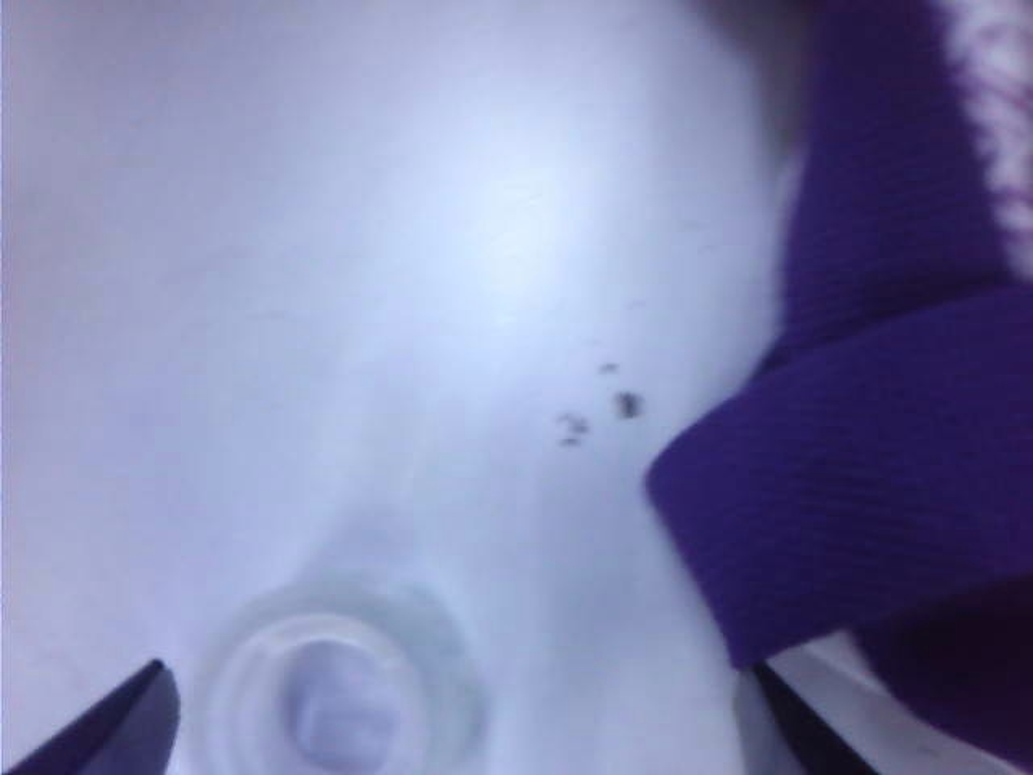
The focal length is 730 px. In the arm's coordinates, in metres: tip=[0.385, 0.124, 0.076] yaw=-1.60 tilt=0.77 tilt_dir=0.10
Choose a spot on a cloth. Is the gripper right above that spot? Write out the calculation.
Cloth: at (880, 420)
Spot straight below the gripper: (508, 632)
Gap right in the picture: about 0.051 m
Gap up in the picture: about 0.032 m
Picture right, in the arm's axes = (cos(yaw), sin(yaw)) = (cos(-1.60), sin(-1.60)) = (-0.029, -1.000)
Picture up, in the arm's axes = (-sin(yaw), cos(yaw)) = (1.000, -0.029)
Move = gap right * picture right + gap up * picture up = 0.051 * (-0.029, -1.000) + 0.032 * (1.000, -0.029) = (0.031, -0.052) m
Target = tip + move = (0.385, 0.124) + (0.031, -0.052) = (0.416, 0.072) m
Distance to move = sqrt(0.031^2 + (-0.052)^2) = 0.061 m
Lined up (within 0.02 m)? 0.061 >= 0.02, so no
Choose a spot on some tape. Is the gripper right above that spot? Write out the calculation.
Tape: at (342, 687)
Spot straight below the gripper: (508, 632)
Gap right in the picture: about -0.031 m
Gap up in the picture: about -0.011 m
Picture right, in the arm's axes = (cos(yaw), sin(yaw)) = (cos(-1.60), sin(-1.60)) = (-0.029, -1.000)
Picture up, in the arm's axes = (-sin(yaw), cos(yaw)) = (1.000, -0.029)
Move = gap right * picture right + gap up * picture up = -0.031 * (-0.029, -1.000) + (-0.011) * (1.000, -0.029) = (-0.010, 0.031) m
Target = tip + move = (0.385, 0.124) + (-0.010, 0.031) = (0.375, 0.155) m
Distance to move = sqrt((-0.010)^2 + 0.031^2) = 0.033 m
Lined up (within 0.02 m)? 0.033 >= 0.02, so no
